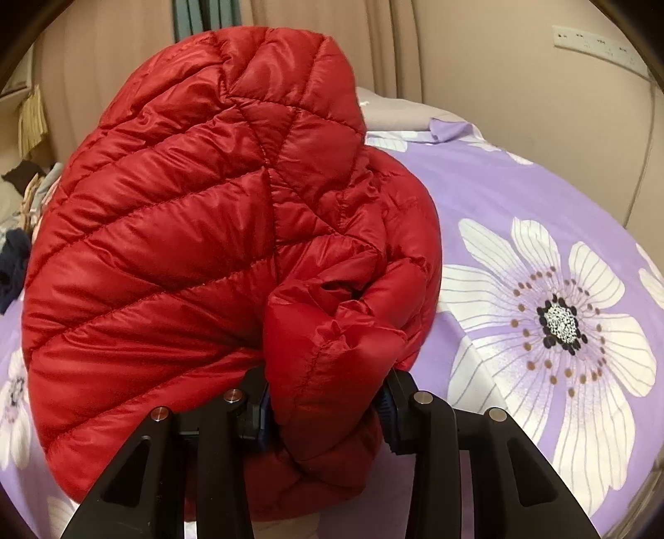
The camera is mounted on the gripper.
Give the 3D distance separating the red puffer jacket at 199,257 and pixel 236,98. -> 6.8 cm
